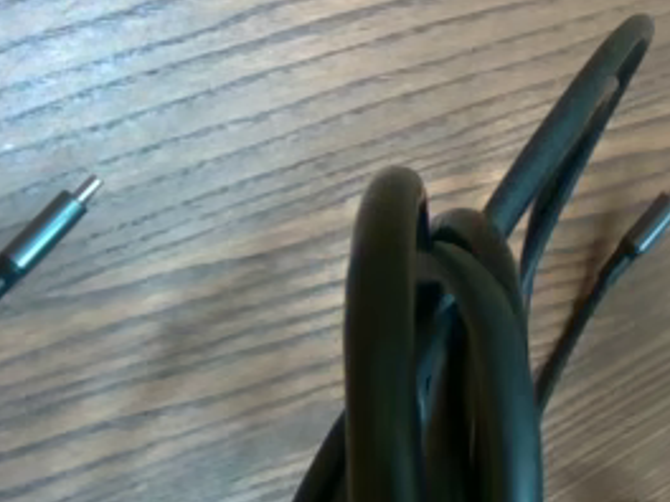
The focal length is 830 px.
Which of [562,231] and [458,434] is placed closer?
[458,434]

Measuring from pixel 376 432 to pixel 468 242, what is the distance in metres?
0.024

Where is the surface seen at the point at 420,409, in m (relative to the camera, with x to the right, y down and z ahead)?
(0.007, 0.013, 0.067)

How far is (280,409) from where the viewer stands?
0.244m

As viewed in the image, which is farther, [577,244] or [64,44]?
[577,244]

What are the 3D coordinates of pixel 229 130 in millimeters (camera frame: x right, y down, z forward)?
(-28, -33, 239)

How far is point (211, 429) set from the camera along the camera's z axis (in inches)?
9.36

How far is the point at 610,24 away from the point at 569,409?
136mm

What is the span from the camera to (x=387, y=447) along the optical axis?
64mm

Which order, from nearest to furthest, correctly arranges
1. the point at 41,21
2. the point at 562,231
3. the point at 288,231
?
the point at 41,21
the point at 288,231
the point at 562,231

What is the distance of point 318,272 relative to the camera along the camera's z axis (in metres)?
0.248

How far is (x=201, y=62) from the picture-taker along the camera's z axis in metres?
0.237

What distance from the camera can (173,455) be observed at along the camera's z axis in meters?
0.234

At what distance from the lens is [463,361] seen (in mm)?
75

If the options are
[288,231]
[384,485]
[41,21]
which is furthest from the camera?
[288,231]

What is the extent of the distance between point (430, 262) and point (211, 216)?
6.47 inches

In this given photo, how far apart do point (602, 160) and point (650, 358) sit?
0.076 metres

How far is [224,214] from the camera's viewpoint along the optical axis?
0.785 ft

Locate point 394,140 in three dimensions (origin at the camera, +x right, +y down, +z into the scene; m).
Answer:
(0.019, -0.034, 0.255)

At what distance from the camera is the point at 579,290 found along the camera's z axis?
0.279 m

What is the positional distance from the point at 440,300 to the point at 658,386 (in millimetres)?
245

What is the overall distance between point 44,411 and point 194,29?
0.356ft

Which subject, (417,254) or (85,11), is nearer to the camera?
(417,254)
